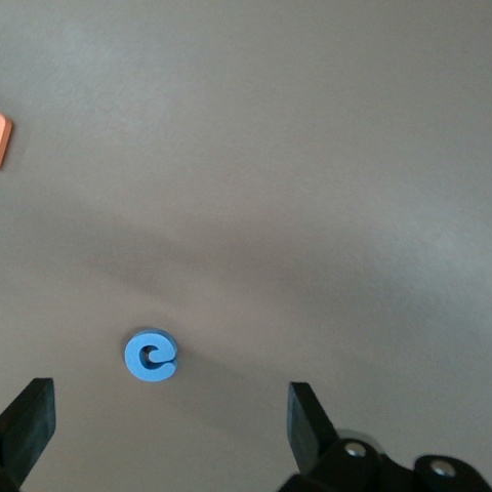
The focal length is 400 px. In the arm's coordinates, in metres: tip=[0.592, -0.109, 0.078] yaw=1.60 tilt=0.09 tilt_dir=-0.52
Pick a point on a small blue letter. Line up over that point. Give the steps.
Small blue letter: pixel (151, 351)
Spot straight below the gripper: (186, 329)
Offset right in the image ≈ -0.022 m
Offset up in the image ≈ -0.012 m
Image right, in the arm's axes = (cos(yaw), sin(yaw)) = (cos(1.60), sin(1.60)) = (-0.029, 1.000)
Image up, in the arm's axes = (-sin(yaw), cos(yaw)) = (-1.000, -0.029)
Move = offset right × image right + offset up × image up = -0.022 × (-0.029, 1.000) + (-0.012) × (-1.000, -0.029) = (0.013, -0.022) m
Target = tip + move = (0.592, -0.109) + (0.013, -0.022) = (0.605, -0.131) m
Length of the move = √(0.013² + (-0.022)²) = 0.026 m
Lined up already (within 0.02 m)? 0.026 ≥ 0.02, so no
